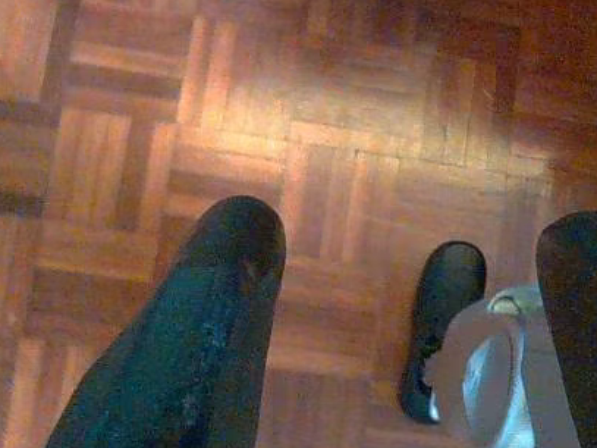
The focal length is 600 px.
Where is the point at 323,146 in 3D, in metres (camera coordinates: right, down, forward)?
(0.028, -0.084, 0.644)

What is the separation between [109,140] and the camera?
65.8 cm

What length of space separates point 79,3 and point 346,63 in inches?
11.62

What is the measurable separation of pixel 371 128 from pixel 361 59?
0.08 m

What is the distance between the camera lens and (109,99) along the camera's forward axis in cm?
65.8

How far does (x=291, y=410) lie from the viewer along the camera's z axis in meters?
0.65

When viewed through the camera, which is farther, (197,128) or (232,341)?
(197,128)

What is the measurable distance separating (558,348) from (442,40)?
604 millimetres

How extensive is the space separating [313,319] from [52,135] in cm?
34.0

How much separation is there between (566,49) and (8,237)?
25.42 inches

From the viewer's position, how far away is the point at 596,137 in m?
0.64

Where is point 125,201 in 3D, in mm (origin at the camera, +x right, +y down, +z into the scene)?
(-182, -24, 655)

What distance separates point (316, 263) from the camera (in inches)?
25.32

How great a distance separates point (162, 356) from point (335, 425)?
2.024 feet

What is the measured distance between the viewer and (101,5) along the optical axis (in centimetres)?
66.1

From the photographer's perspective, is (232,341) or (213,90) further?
(213,90)

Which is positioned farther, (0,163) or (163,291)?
(0,163)

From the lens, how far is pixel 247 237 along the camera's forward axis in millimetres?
87

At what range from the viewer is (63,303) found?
0.66 meters

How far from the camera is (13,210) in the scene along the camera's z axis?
660 millimetres

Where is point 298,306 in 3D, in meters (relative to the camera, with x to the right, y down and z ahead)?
(0.002, 0.088, 0.645)
